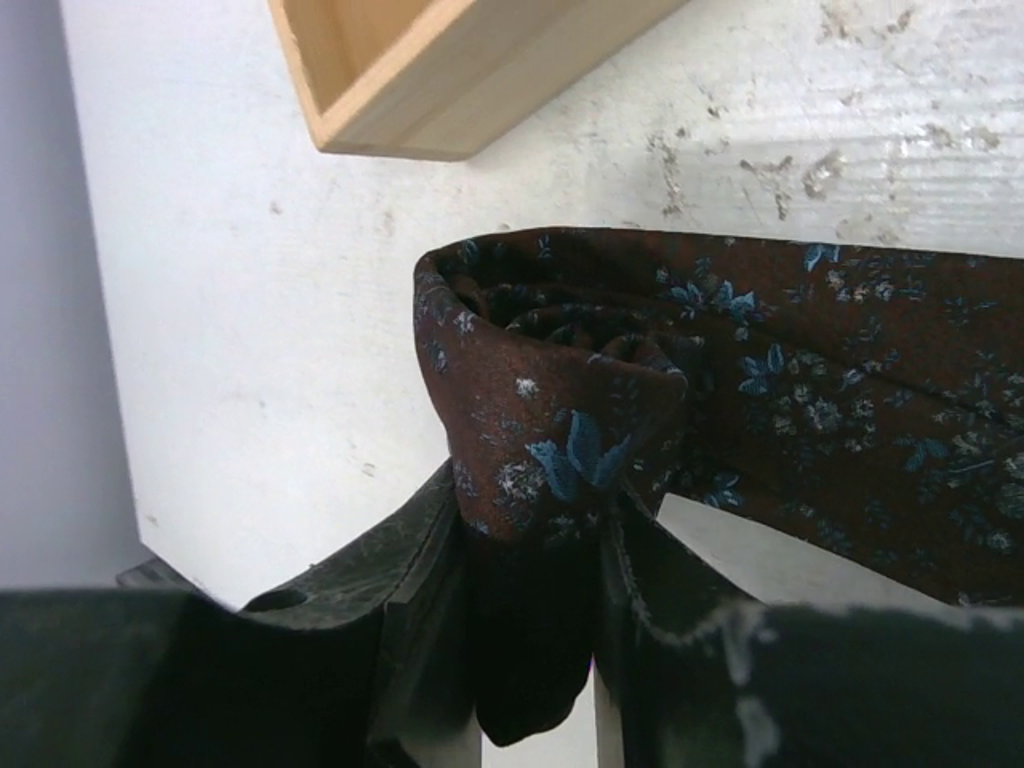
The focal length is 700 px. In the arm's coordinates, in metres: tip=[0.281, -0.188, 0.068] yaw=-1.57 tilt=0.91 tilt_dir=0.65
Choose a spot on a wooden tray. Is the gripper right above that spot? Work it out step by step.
Wooden tray: pixel (423, 72)
Spot straight below the gripper: (671, 421)
Error right in the picture ~ -0.040 m
Error up in the picture ~ 0.087 m
Picture right, in the arm's axes = (cos(yaw), sin(yaw)) = (cos(-1.57), sin(-1.57)) = (0.001, -1.000)
Picture up, in the arm's axes = (-sin(yaw), cos(yaw)) = (1.000, 0.001)
Move = error right * picture right + error up * picture up = -0.040 * (0.001, -1.000) + 0.087 * (1.000, 0.001) = (0.087, 0.040) m
New position = tip + move = (0.281, -0.188) + (0.087, 0.040) = (0.368, -0.148) m
Distance to move = sqrt(0.087**2 + 0.040**2) = 0.096 m
Lined up (within 0.02 m)? 0.096 >= 0.02, so no
